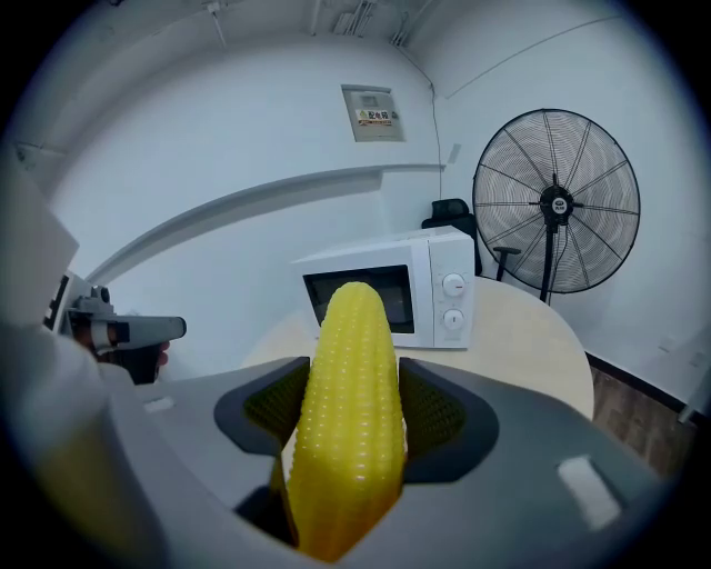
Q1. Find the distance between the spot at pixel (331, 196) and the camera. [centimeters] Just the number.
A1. 120.8

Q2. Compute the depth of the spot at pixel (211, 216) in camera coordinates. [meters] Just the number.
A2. 0.973

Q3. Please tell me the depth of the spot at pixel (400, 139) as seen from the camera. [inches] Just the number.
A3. 43.7

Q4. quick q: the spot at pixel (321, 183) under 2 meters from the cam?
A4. Yes.

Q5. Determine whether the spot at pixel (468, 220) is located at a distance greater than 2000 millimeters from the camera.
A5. No.

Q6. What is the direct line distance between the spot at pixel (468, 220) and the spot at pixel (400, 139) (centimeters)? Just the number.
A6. 88.1

